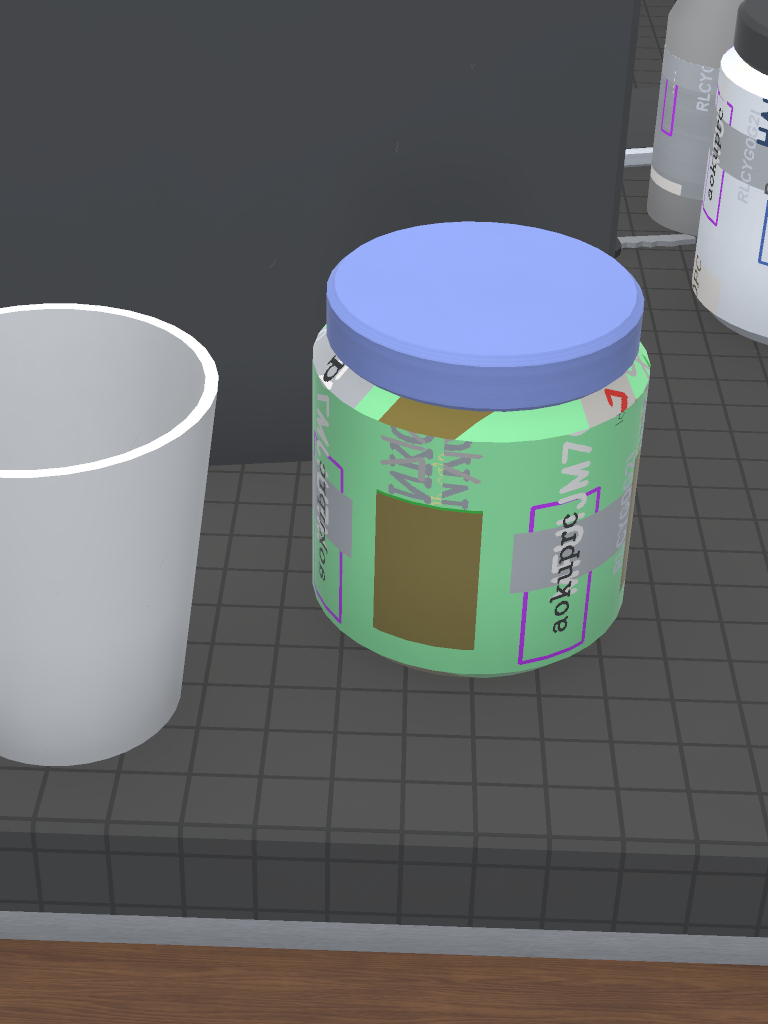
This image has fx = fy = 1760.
A ruler laid along the jar at (476, 446) would read about 11.9 cm.
The real-world width of the jar at (476, 446) is close to 8.2 cm.
